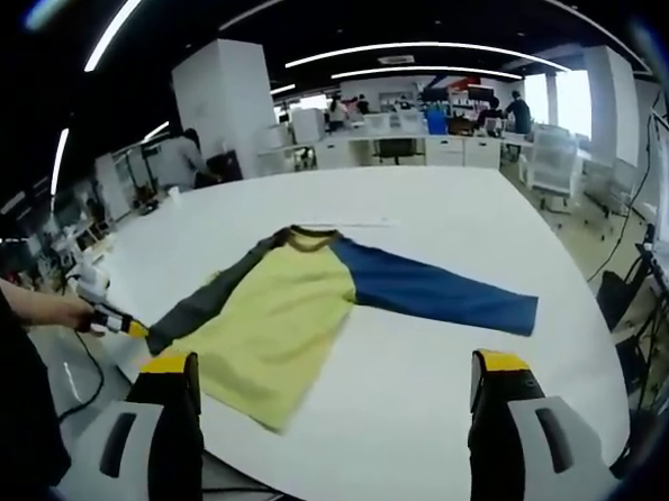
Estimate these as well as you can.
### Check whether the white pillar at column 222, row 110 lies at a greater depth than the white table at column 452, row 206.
Yes.

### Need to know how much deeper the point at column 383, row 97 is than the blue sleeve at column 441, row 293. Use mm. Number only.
5806

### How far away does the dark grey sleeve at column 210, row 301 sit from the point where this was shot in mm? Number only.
422

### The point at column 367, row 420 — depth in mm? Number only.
218

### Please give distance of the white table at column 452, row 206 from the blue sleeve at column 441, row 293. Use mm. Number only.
381

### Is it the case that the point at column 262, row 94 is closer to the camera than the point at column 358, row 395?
No.

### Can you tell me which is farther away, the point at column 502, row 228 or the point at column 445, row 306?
point at column 502, row 228

